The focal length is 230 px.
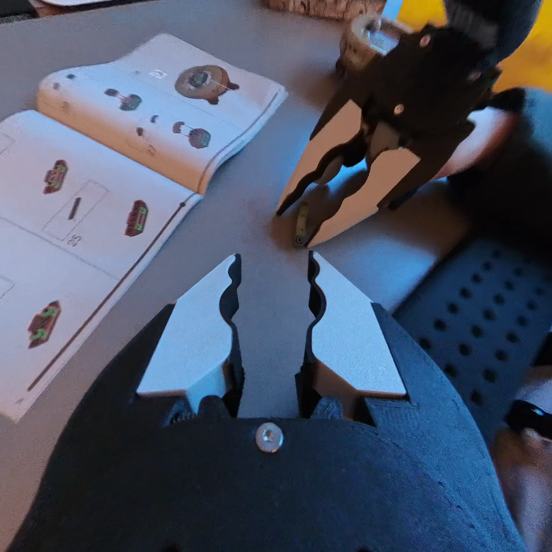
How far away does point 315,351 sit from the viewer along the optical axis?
0.073 m

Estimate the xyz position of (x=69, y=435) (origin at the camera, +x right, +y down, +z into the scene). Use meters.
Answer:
(-0.048, 0.037, 0.054)

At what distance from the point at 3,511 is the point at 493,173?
0.414 meters

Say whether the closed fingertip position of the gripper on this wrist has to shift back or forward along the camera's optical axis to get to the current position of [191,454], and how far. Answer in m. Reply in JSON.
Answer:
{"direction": "back", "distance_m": 0.105}

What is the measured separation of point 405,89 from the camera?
0.526ft

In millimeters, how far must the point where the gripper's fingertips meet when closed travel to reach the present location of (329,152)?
103

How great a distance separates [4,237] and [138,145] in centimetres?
12.4

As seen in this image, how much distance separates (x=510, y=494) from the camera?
16.9cm

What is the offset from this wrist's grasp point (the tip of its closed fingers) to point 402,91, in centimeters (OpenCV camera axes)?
(8.8, -11.4, 0.8)

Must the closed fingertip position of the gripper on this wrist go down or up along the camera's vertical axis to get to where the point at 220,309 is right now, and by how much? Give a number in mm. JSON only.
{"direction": "down", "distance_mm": 27}

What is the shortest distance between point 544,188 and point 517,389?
170 mm

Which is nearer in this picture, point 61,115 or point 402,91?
point 402,91

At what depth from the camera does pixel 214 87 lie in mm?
271

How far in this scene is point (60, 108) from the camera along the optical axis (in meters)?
0.211

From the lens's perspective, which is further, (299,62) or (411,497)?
(299,62)

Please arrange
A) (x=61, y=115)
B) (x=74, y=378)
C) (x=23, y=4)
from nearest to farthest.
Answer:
(x=74, y=378), (x=61, y=115), (x=23, y=4)

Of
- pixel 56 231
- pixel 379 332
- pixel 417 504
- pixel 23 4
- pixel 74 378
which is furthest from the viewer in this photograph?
pixel 23 4

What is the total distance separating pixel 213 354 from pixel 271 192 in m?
0.190

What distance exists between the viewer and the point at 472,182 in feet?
0.754

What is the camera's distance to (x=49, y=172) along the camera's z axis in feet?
0.633

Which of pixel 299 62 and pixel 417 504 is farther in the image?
pixel 299 62

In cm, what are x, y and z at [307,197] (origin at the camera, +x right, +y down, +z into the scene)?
(3.1, -7.9, 23.3)

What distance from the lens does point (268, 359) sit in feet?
0.560

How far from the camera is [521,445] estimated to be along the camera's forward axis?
0.600ft

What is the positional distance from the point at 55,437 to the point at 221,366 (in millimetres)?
148

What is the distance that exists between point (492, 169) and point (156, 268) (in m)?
0.304

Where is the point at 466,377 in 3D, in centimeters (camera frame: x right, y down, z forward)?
(13.8, 7.3, 16.8)
